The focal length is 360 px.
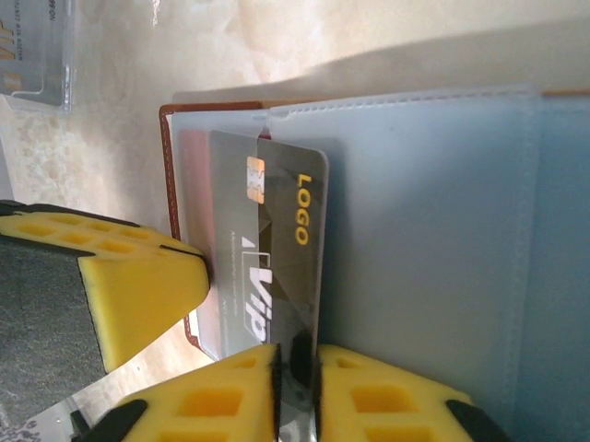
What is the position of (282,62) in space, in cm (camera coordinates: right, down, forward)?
(-0.3, -4.4, 9.7)

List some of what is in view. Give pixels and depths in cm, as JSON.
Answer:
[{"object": "black VIP card", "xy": [277, 239], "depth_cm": 9.2}]

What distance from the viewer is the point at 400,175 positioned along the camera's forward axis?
6.8 centimetres

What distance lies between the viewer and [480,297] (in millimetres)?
62

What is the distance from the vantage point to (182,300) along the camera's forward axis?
0.390 feet

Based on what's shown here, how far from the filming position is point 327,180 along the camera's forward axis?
0.253 ft

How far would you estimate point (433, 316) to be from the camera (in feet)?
0.226

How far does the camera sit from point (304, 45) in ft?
0.297

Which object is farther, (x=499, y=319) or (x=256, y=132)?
(x=256, y=132)

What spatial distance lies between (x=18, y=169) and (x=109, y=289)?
18.45 inches

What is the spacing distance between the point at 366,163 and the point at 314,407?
5.9 centimetres

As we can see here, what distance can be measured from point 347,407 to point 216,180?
76mm

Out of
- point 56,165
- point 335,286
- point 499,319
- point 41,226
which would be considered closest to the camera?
point 499,319

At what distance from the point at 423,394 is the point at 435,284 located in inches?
0.78

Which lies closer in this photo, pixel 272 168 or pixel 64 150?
pixel 272 168

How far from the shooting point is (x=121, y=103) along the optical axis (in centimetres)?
17.9

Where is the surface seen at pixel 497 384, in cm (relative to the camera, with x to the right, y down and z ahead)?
(3.6, 2.9, 6.4)

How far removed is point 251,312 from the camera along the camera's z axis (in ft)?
0.353
